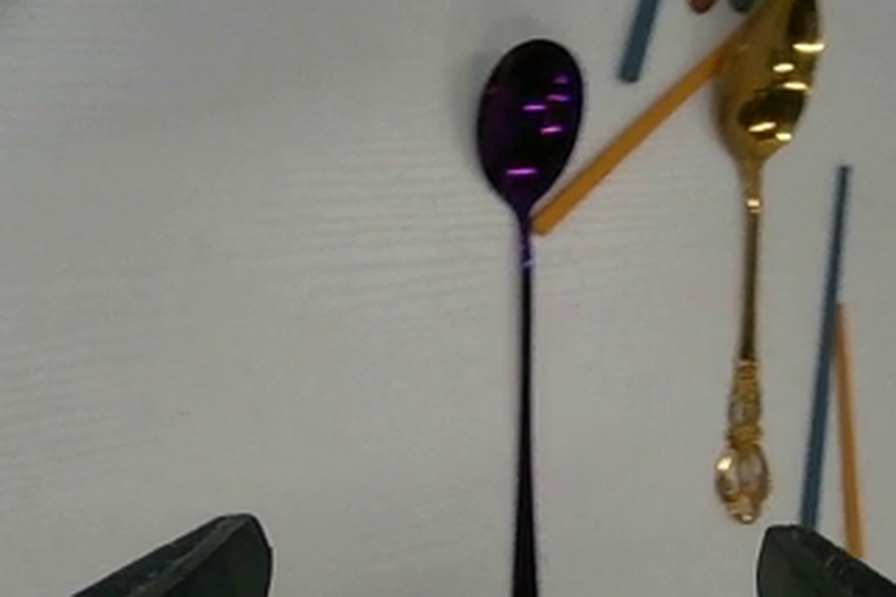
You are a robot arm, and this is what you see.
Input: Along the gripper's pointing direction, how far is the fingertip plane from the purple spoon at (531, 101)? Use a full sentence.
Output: Along where the gripper points, the separation between its tips and the purple spoon at (531, 101) is 21.5 cm.
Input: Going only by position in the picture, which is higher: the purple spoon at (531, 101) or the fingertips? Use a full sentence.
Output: In the picture, the purple spoon at (531, 101) appears higher than the fingertips.
